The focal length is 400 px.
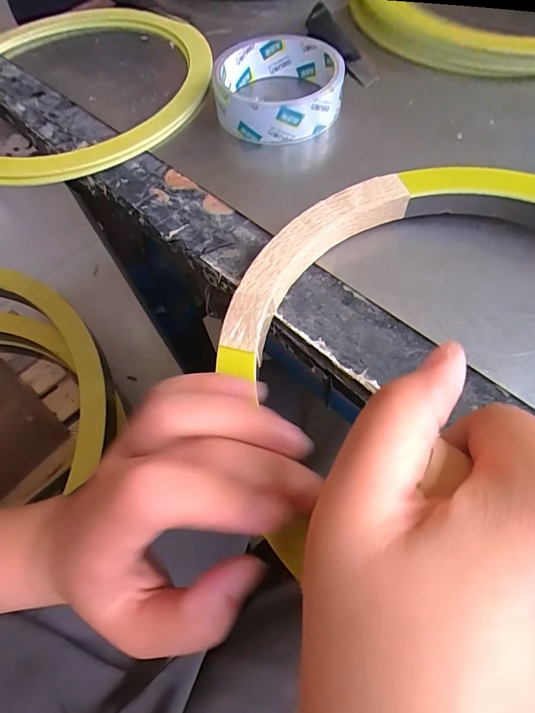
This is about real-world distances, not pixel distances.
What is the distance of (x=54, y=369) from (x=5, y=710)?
2.562 ft

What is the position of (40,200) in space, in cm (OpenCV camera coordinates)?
(-60.0, -41.3, 105.1)

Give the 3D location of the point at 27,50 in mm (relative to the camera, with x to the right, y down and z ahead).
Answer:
(-196, -249, 324)

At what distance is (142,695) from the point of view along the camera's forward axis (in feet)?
0.886

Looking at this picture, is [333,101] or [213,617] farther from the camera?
[333,101]

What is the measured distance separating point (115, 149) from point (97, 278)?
98.7 centimetres

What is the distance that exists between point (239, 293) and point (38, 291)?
2.712 ft

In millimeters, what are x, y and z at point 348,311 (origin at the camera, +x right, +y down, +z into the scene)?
(41, -23, 201)

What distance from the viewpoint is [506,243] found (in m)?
0.218

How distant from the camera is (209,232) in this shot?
0.232 metres

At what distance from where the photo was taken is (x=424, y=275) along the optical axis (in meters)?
0.208

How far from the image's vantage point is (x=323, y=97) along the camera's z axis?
25.3 cm

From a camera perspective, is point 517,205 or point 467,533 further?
point 517,205

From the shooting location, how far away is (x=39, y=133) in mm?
287

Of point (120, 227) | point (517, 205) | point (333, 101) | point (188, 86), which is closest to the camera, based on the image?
point (517, 205)

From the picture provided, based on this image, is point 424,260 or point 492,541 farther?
point 424,260

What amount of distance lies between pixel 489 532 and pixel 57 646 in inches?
12.68

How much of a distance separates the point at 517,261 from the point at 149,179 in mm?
222

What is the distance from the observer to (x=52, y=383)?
90.9cm

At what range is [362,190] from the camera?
0.212m

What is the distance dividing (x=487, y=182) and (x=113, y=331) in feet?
4.265

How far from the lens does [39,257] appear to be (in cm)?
124.9

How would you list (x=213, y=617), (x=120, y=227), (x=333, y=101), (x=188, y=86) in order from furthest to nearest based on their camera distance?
(x=120, y=227), (x=188, y=86), (x=333, y=101), (x=213, y=617)
